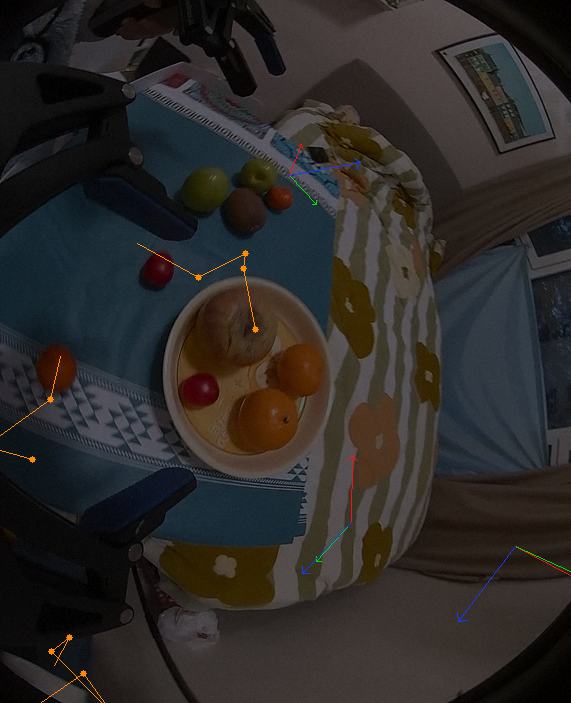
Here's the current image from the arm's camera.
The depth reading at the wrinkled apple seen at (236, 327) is 21.3 cm.
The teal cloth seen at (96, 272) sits 20.5 cm from the camera.
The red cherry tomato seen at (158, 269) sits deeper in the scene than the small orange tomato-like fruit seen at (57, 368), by 6.8 cm.
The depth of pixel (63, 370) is 15.7 cm.
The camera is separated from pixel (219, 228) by 29.5 cm.
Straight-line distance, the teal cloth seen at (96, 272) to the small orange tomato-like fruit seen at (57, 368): 10.1 cm.
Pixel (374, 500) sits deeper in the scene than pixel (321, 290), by 28.8 cm.
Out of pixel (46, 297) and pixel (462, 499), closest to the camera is pixel (46, 297).
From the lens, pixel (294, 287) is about 35.4 cm away.
